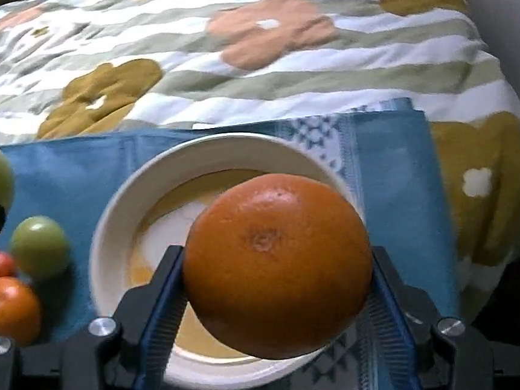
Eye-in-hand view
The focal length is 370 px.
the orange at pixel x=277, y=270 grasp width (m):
0.054
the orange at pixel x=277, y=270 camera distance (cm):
8.9
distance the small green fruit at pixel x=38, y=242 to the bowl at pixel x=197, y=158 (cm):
15.2
